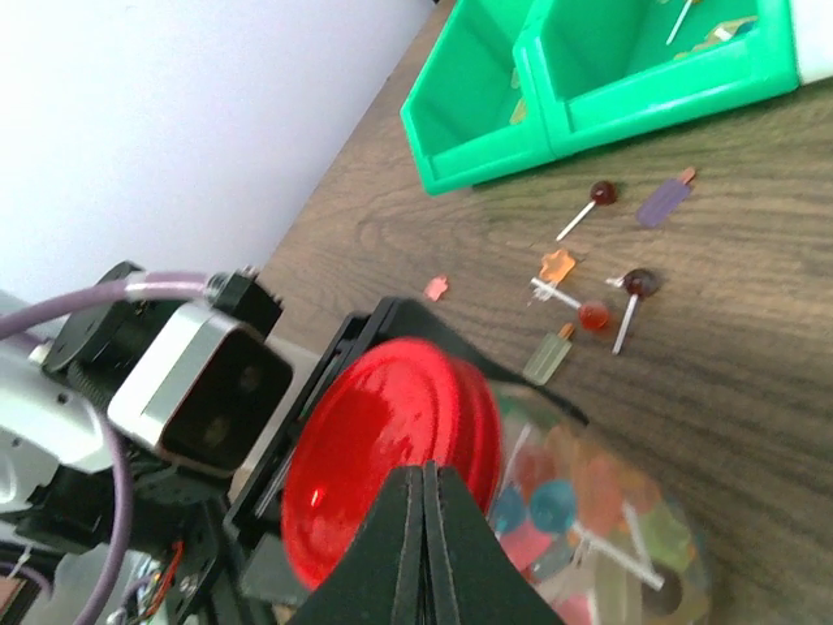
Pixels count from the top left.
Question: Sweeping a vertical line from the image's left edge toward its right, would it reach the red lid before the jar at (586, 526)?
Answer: yes

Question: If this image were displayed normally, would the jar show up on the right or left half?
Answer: right

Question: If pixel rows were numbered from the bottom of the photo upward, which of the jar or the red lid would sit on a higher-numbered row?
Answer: the red lid

